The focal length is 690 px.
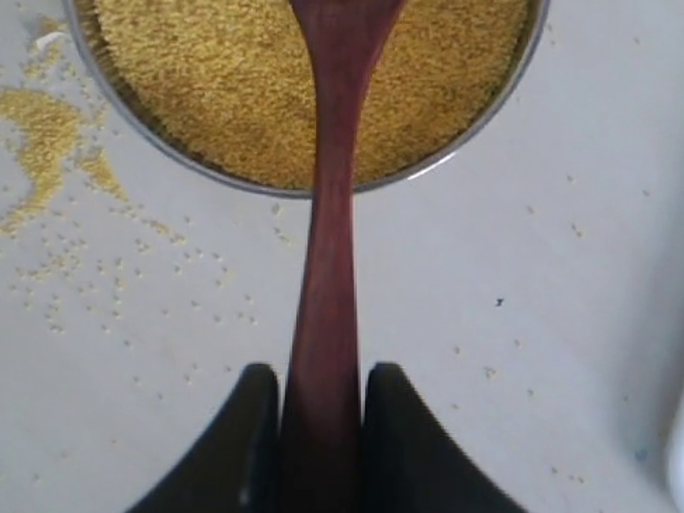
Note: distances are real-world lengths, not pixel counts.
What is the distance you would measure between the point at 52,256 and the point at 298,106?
12.0cm

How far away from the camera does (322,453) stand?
0.097m

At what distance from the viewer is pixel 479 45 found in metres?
0.211

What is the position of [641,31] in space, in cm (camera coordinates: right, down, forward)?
(11.2, -8.5, 26.3)

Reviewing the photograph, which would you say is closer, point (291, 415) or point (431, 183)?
point (291, 415)

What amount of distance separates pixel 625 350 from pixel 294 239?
13.2 cm

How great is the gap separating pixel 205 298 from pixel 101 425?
0.063 m

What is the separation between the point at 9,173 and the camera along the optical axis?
0.262 meters

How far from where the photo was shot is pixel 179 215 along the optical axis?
264mm

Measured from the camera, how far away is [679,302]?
26.7 centimetres

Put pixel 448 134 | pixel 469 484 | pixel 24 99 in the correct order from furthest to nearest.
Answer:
pixel 24 99 > pixel 448 134 > pixel 469 484

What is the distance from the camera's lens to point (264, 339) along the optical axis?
0.266 m

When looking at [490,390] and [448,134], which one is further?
[490,390]

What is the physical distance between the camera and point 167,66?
0.211m

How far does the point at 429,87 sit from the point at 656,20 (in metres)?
0.112

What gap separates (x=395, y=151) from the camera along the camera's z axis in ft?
0.687

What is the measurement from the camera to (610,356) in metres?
0.267

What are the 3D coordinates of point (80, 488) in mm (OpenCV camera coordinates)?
(-100, 89, 268)

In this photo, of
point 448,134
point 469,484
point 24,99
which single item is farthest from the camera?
point 24,99

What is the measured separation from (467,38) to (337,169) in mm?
118

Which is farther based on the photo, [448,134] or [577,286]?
[577,286]

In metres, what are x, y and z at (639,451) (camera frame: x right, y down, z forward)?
(0.112, 0.073, 0.269)

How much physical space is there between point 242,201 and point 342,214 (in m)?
0.161
